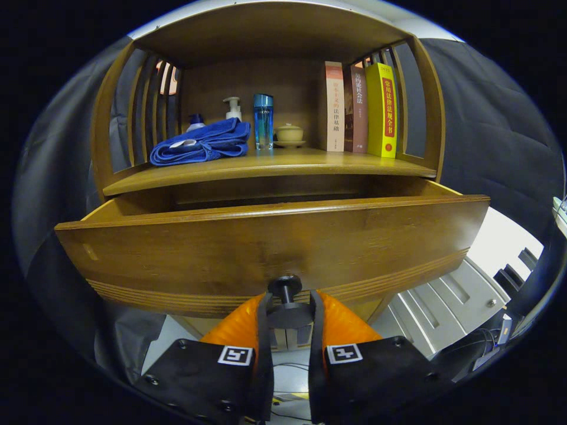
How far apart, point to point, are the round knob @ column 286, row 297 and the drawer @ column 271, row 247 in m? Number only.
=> 0.043
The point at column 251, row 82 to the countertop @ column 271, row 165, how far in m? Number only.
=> 0.432
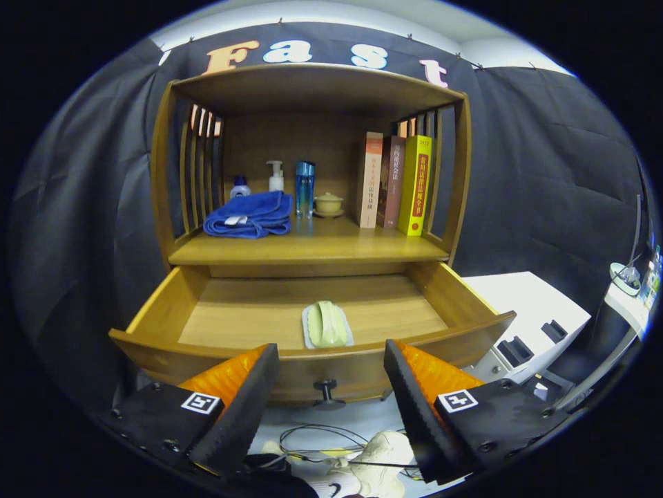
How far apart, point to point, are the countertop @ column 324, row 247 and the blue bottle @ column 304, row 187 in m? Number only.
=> 0.283
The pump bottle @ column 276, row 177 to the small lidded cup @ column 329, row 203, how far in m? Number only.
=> 0.172
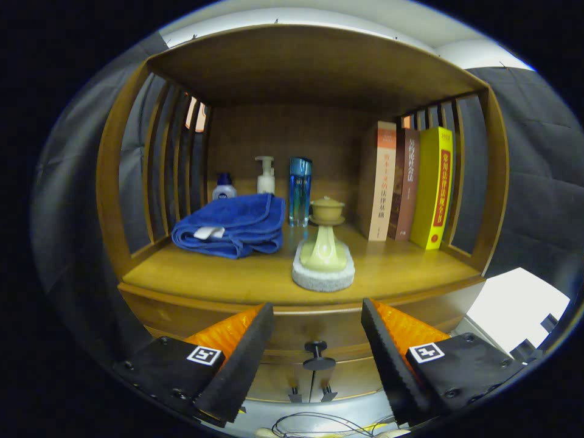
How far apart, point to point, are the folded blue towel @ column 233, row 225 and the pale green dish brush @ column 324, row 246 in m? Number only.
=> 0.146
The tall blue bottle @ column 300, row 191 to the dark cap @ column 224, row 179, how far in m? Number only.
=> 0.188
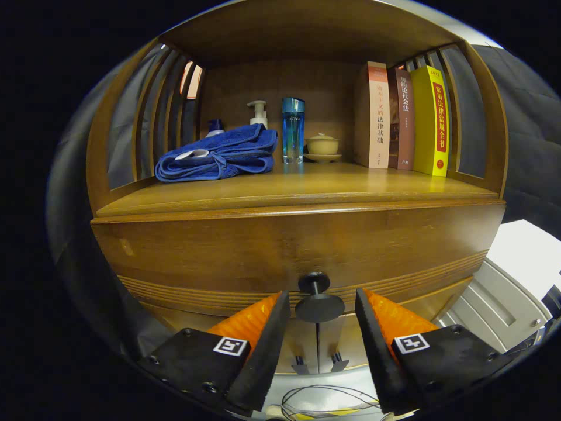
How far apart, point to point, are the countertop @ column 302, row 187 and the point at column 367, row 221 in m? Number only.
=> 0.061
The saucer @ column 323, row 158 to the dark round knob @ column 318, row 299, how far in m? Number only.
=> 0.343
